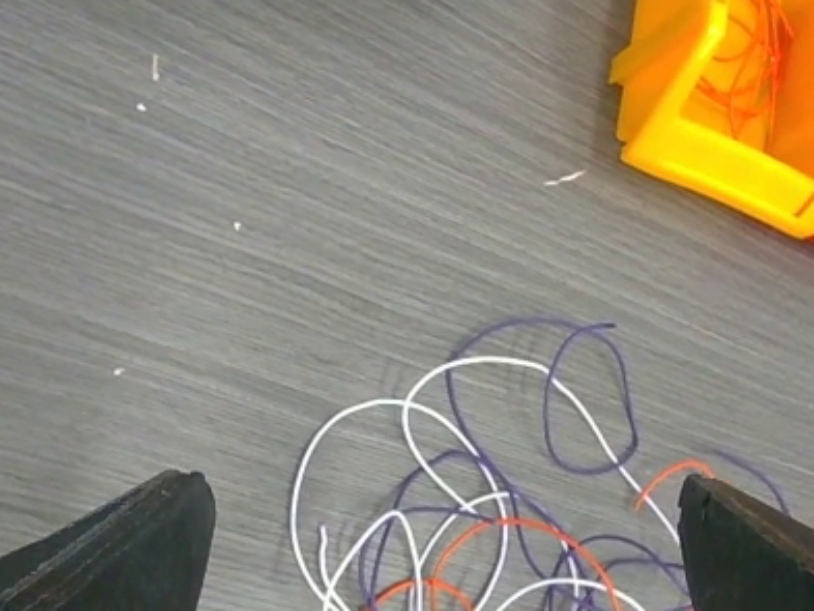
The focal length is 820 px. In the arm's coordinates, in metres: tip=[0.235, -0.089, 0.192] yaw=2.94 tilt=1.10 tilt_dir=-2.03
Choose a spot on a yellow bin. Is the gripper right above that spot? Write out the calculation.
Yellow bin: at (761, 71)
Spot straight below the gripper: (239, 518)
Error right in the picture ≈ 0.270 m
Error up in the picture ≈ 0.245 m
Picture right, in the arm's axes = (cos(yaw), sin(yaw)) = (cos(2.94), sin(2.94)) = (-0.980, 0.200)
Picture up, in the arm's axes = (-sin(yaw), cos(yaw)) = (-0.200, -0.980)
Move = error right * picture right + error up * picture up = 0.270 * (-0.980, 0.200) + 0.245 * (-0.200, -0.980) = (-0.314, -0.186) m
Goal = tip + move = (0.235, -0.089) + (-0.314, -0.186) = (-0.079, -0.275) m
Length of the move = sqrt((-0.314)^2 + (-0.186)^2) = 0.365 m
Lined up (within 0.02 m)? 0.365 >= 0.02, so no
